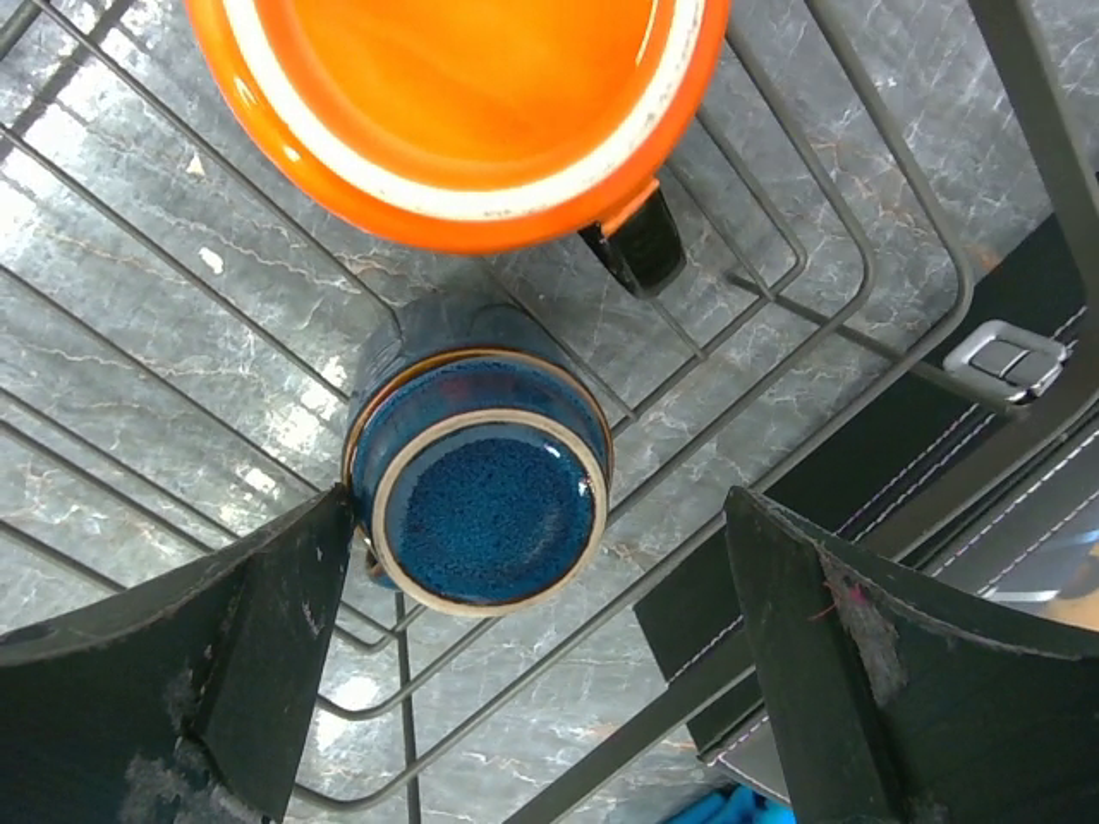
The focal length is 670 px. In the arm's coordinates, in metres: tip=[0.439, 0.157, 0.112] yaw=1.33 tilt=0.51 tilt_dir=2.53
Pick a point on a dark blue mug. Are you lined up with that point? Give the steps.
Dark blue mug: pixel (478, 445)
Where the gripper would land: (537, 507)
Gap right in the picture ≈ -0.013 m
Gap up in the picture ≈ 0.018 m
Picture right, in the arm's axes = (cos(yaw), sin(yaw)) = (cos(1.33), sin(1.33)) = (0.238, 0.971)
Picture up, in the arm's axes = (-sin(yaw), cos(yaw)) = (-0.971, 0.238)
Move = gap right · picture right + gap up · picture up = -0.013 · (0.238, 0.971) + 0.018 · (-0.971, 0.238) = (-0.021, -0.008) m
New position = tip + move = (0.439, 0.157) + (-0.021, -0.008) = (0.418, 0.149) m
Distance to move = √((-0.021)² + (-0.008)²) = 0.022 m
Lined up (within 0.02 m)? 0.022 ≥ 0.02, so no
